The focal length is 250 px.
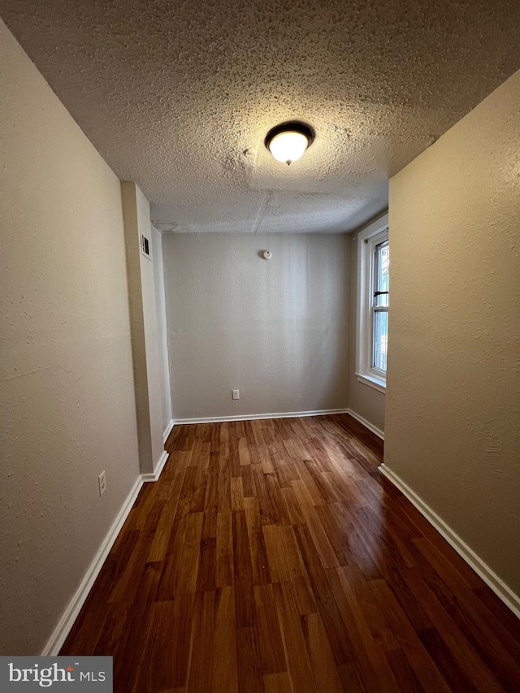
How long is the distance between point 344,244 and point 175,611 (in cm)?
353

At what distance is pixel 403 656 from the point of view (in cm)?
97

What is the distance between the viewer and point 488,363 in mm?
1232

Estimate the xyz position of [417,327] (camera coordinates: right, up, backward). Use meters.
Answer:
(1.04, 0.12, -1.68)

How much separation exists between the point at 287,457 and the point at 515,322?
1918mm

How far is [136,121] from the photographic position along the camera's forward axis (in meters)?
1.27

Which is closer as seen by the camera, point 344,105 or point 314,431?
point 344,105

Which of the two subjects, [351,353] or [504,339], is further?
[351,353]

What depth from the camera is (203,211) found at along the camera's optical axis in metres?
2.40

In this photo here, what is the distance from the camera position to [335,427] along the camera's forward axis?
2990 millimetres

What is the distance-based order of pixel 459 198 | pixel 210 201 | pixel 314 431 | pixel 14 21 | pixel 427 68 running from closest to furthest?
pixel 14 21 < pixel 427 68 < pixel 459 198 < pixel 210 201 < pixel 314 431

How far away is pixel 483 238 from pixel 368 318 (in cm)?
187

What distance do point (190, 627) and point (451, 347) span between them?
1841mm

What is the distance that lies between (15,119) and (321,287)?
9.37 ft

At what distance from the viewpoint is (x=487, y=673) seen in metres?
0.92

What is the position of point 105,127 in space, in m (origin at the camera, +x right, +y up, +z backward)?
(-0.79, 1.12, -1.30)

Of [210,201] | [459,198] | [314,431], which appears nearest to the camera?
[459,198]

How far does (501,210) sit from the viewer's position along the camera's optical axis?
3.74 feet

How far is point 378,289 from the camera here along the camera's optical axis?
115 inches

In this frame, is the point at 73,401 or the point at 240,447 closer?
the point at 73,401

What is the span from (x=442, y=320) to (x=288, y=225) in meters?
1.95

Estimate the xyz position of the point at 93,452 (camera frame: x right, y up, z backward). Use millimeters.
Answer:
(-878, -558, -1347)

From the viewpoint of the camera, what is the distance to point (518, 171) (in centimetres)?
107
